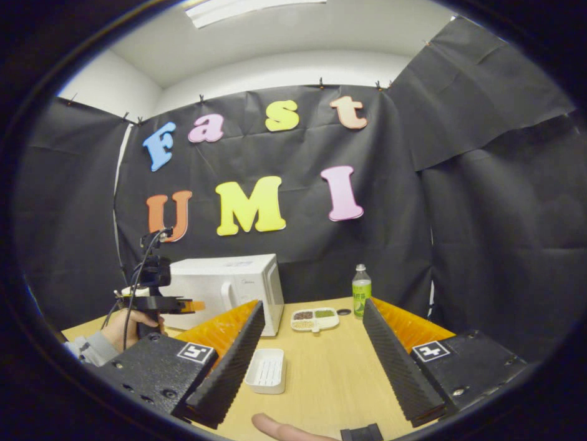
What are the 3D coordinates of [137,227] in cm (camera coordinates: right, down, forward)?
(-87.0, 4.0, 85.7)

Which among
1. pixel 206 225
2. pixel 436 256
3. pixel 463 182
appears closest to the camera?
pixel 463 182

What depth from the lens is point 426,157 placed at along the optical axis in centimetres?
75.8

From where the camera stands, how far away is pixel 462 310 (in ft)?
1.745

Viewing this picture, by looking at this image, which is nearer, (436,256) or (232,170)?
(436,256)

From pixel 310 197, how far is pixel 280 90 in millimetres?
793

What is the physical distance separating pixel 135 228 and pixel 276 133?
3.197ft

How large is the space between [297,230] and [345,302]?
41.4cm

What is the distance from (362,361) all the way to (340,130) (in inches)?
42.57

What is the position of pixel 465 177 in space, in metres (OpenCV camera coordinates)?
(0.654, -0.192, 0.535)

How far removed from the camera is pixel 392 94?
877 mm

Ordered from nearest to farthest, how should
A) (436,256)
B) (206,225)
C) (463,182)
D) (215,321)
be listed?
(215,321) → (463,182) → (436,256) → (206,225)

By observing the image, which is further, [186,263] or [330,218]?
[330,218]

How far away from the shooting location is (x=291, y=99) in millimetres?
966

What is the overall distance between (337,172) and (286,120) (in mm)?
437

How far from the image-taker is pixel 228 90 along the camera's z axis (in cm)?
105.3

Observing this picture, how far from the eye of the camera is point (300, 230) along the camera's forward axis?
910mm

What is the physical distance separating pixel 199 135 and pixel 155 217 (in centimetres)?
58.5

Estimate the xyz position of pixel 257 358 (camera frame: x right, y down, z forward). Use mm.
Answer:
(-94, 372, 363)

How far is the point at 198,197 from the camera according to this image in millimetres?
965

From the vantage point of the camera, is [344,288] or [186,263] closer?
[186,263]

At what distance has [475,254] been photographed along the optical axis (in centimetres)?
50.9

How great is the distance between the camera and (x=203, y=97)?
102.1cm
